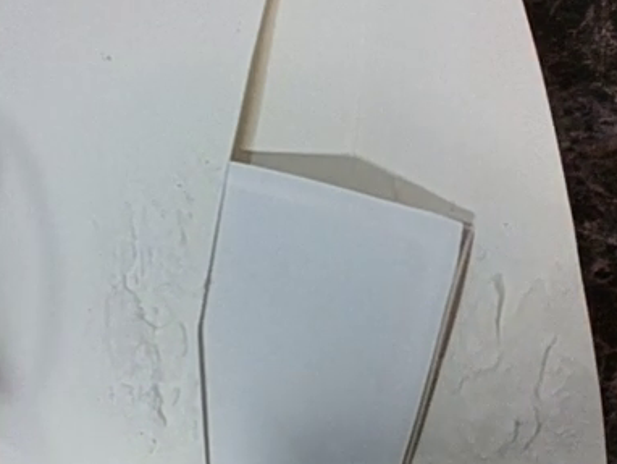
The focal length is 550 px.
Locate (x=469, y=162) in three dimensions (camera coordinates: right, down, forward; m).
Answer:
(0.028, -0.012, 0.094)

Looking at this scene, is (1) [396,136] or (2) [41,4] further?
(2) [41,4]

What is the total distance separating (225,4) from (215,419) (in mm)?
90

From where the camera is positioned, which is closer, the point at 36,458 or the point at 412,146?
the point at 412,146

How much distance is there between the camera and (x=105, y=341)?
129 mm

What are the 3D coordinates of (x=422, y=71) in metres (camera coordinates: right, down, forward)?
(0.020, -0.029, 0.095)

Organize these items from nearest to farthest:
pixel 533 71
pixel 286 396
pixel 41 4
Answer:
pixel 533 71 → pixel 286 396 → pixel 41 4

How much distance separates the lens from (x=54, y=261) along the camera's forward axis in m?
0.134

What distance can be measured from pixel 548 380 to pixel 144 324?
0.288 ft

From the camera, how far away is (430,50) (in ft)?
0.309

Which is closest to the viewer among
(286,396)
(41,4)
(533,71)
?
(533,71)

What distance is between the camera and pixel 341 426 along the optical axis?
0.105 m

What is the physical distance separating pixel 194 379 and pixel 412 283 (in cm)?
5.4

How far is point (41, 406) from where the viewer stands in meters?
0.143

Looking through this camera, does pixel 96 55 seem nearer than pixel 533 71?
No

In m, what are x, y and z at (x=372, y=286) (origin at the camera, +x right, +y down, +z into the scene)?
(0.012, 0.010, 0.100)

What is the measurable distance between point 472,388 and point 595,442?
0.087 feet

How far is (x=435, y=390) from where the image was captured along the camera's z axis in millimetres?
97

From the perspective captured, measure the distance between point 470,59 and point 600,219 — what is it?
3.6 centimetres

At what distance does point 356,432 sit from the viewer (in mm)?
104

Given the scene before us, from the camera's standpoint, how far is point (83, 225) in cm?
12.9

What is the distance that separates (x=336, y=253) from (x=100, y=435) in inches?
3.32

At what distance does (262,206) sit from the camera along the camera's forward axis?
10.8 cm
